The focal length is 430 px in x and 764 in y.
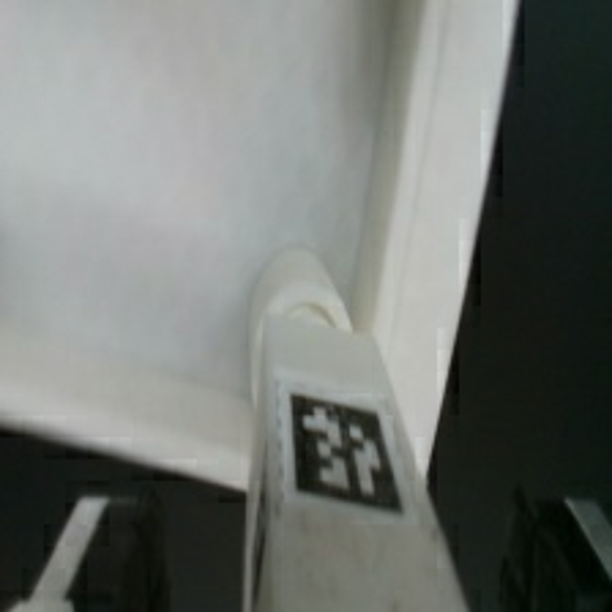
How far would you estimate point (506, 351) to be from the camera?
174mm

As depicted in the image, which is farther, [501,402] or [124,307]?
[501,402]

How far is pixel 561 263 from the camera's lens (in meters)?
0.17

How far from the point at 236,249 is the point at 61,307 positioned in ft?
0.19

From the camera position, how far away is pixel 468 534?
7.31 inches

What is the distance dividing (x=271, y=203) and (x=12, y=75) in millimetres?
82

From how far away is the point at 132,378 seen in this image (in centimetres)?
14.3

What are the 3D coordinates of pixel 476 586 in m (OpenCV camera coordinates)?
(0.073, 0.071, 0.191)

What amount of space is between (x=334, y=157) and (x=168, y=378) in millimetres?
73

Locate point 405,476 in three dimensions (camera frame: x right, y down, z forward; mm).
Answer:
(17, 18, 78)

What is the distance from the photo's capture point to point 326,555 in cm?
6.9

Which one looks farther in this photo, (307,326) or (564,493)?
(564,493)

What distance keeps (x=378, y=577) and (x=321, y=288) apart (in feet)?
0.23

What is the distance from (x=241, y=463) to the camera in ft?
0.44

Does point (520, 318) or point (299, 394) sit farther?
point (520, 318)

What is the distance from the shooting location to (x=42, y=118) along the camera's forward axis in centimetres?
13.4

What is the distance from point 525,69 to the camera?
0.16 metres

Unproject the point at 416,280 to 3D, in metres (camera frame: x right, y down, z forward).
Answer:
(0.033, -0.004, 0.134)

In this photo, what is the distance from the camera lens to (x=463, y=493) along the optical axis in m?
0.18

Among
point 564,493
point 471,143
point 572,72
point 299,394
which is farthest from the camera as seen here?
point 564,493

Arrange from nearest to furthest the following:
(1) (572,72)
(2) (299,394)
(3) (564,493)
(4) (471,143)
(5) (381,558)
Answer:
(5) (381,558)
(2) (299,394)
(4) (471,143)
(1) (572,72)
(3) (564,493)

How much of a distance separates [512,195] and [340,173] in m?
0.07

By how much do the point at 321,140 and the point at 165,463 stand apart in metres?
0.08
